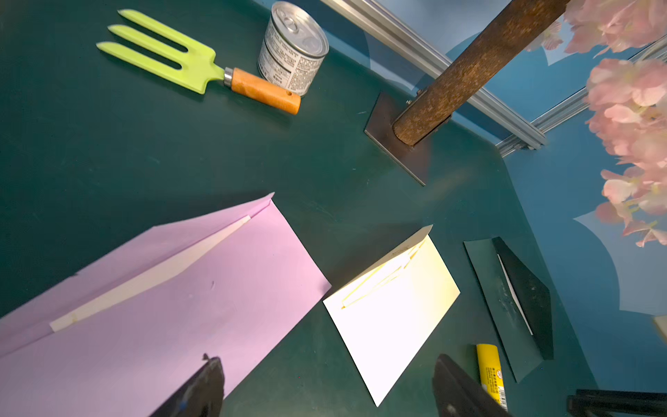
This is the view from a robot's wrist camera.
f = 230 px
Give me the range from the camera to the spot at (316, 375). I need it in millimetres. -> I'd say 201 millimetres.
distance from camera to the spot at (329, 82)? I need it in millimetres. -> That's 385 millimetres.
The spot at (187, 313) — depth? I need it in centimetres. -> I'd estimate 17.0 centimetres.
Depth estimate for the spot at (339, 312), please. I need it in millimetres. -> Close to 235 millimetres.
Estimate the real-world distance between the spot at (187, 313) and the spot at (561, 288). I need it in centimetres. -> Looks like 76.9 centimetres.
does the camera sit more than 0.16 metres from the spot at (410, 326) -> yes
